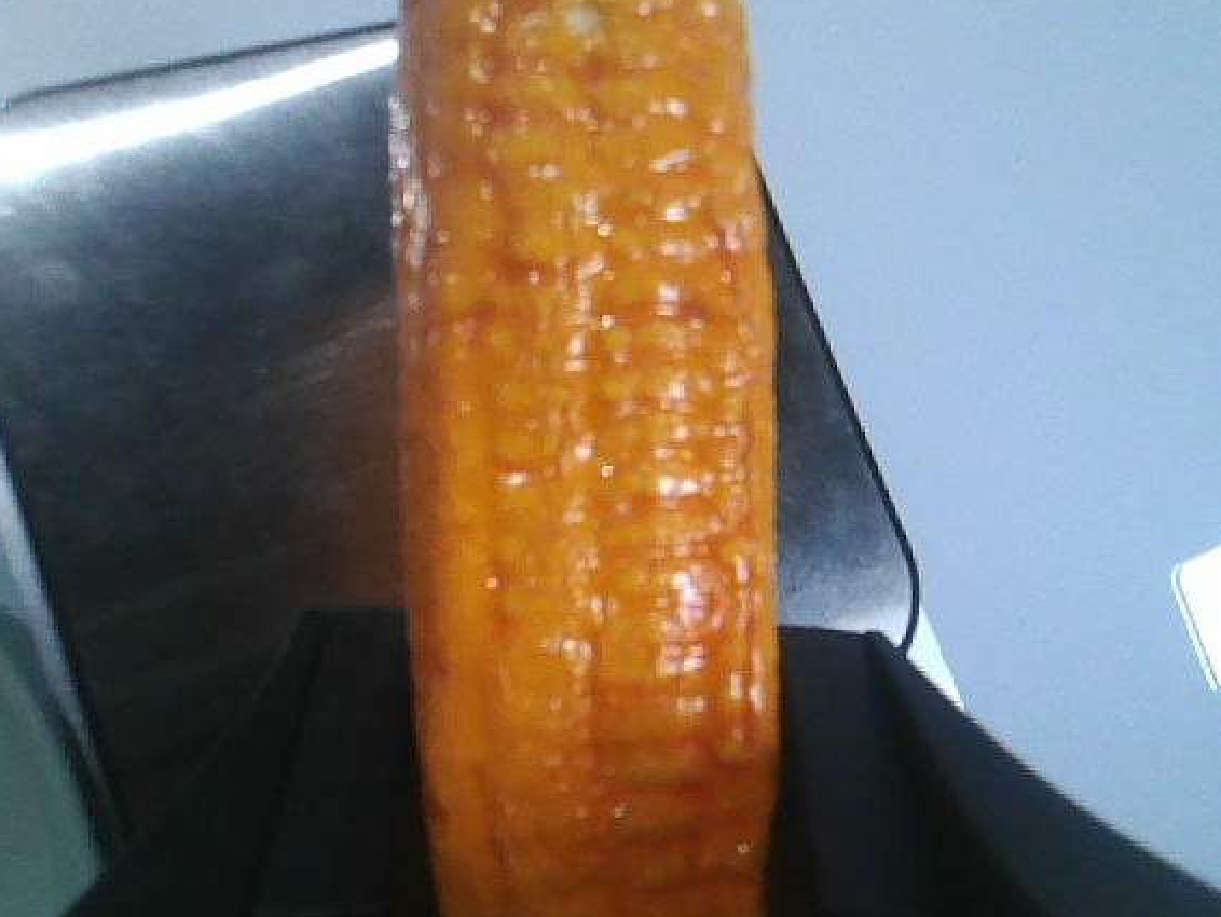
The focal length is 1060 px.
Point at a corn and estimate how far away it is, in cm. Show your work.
Location: (585, 277)
Edge pixels: (404, 500), (770, 490)
Span in the image = √((770 − 404)² + (500 − 490)²) = 366 px
Real span ≈ 3.3 cm
Depth = focal length × real span ÷ span in the image = 1060 × 3.3 ÷ 366 = 9.6 cm
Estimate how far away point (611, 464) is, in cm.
9.0
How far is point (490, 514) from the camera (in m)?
0.089
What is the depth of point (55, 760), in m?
0.151
